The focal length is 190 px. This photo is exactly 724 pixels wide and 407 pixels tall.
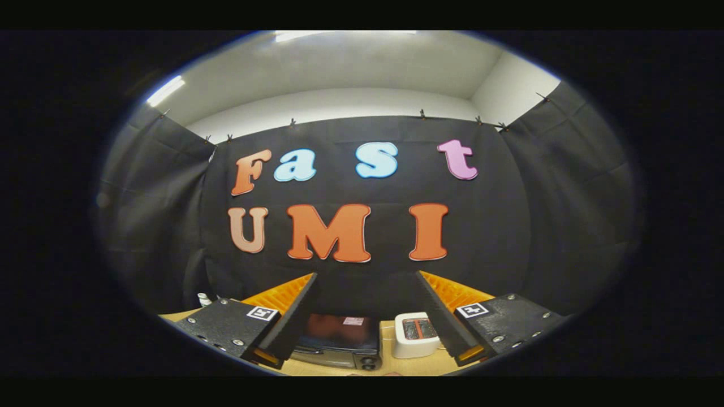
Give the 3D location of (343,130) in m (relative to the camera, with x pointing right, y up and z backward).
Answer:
(-0.140, 0.544, -0.998)

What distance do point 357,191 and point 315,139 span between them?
463 millimetres

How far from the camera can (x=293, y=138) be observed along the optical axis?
1.022 m

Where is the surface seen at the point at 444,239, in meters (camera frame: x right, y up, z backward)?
(0.370, -0.160, -0.829)

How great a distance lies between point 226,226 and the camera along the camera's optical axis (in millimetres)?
960

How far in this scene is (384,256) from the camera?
834 mm

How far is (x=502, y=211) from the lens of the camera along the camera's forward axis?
82.4 cm

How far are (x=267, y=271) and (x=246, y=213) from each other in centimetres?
41.2

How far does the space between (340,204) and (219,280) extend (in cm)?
106.0

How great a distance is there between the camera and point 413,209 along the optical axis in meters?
0.869

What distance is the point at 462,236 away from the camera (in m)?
0.825

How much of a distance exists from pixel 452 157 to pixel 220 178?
1.546 metres

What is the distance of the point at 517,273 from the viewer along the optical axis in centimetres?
74.1

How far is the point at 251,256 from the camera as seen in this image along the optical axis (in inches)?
35.46

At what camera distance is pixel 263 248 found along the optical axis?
0.898 meters

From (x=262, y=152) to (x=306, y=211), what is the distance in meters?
0.595

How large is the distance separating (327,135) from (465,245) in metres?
1.027

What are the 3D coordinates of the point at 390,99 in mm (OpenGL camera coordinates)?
(282, 1561, -1859)
